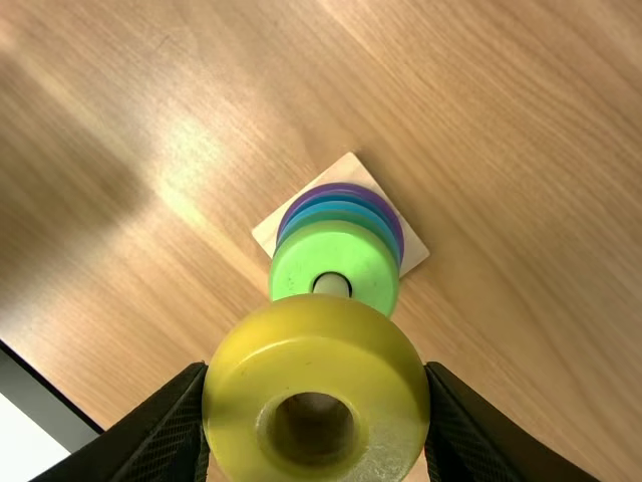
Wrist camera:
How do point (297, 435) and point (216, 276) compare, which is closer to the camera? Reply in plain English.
Point (297, 435) is closer to the camera.
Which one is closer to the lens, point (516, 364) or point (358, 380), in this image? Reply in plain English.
Point (358, 380) is in front.
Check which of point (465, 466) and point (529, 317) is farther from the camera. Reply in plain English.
The more distant is point (529, 317).
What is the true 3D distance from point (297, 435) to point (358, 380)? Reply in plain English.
Looks like 27 mm.
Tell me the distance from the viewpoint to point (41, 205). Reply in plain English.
That's 279 mm.
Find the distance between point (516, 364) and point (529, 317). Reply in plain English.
36 mm or so.
